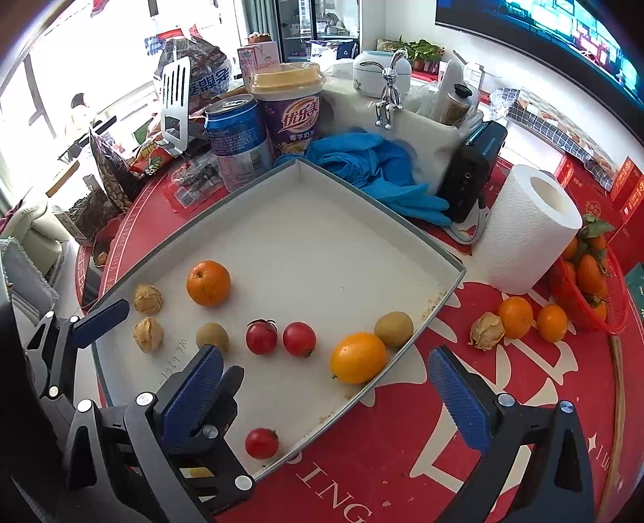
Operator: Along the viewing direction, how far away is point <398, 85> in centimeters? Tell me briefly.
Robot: 17.1 cm.
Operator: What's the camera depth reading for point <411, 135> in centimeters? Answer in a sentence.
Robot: The depth is 20.0 cm.
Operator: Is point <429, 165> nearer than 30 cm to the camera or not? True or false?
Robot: true
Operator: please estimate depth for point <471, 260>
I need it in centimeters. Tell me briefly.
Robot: 21.4 cm.
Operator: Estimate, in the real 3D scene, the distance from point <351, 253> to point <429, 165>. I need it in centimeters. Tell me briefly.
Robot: Straight line: 11.8 cm.
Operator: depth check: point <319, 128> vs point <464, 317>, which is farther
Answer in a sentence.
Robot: Point <319, 128> is the farther one.
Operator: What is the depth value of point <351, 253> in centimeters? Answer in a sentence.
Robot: Point <351, 253> sits about 22.0 cm away.
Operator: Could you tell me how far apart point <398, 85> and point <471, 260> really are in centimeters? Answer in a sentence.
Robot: I'd say 18.3 cm.
